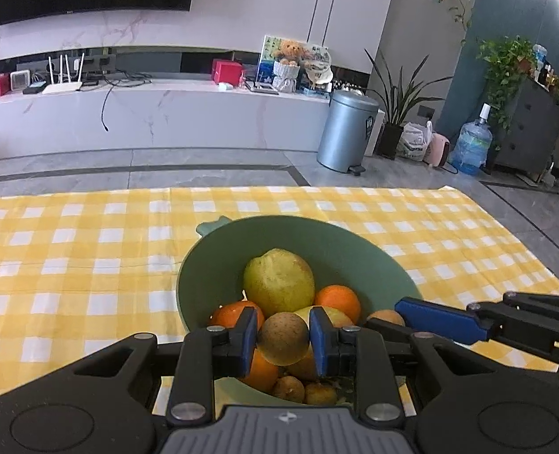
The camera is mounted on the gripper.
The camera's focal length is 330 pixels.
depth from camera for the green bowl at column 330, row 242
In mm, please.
323 mm
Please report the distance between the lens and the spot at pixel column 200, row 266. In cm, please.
25.8 cm
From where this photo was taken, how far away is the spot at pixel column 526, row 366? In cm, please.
29.6 cm
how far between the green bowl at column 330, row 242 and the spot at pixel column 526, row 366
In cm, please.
30.0 cm
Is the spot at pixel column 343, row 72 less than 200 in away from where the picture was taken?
Yes
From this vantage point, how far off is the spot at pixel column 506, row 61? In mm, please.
1923 mm
